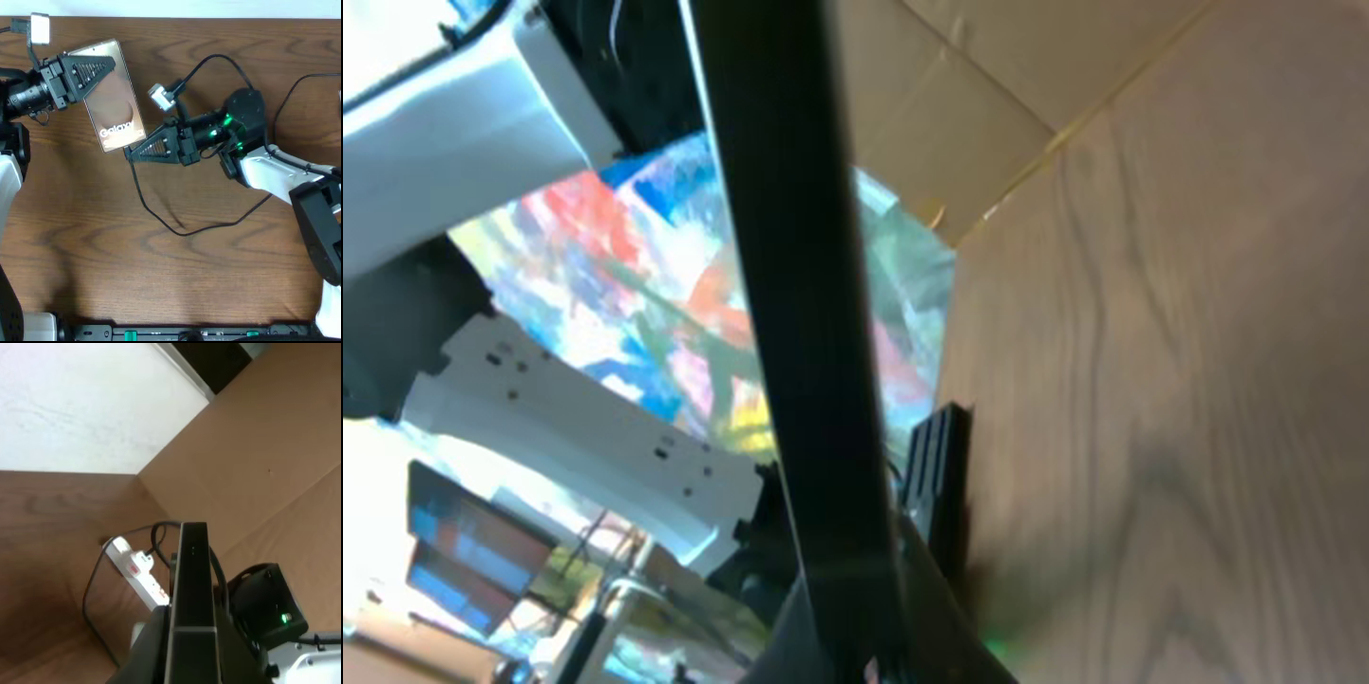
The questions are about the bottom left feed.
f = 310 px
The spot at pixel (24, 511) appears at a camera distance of 58.2 centimetres.
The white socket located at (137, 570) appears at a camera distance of 65.1 centimetres.
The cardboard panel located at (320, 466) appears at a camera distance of 86.6 centimetres.
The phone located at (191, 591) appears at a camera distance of 8.4 centimetres.
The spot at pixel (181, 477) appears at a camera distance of 105.1 centimetres.
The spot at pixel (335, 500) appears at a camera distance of 86.1 centimetres.
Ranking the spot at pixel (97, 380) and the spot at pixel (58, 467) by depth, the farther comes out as the spot at pixel (58, 467).
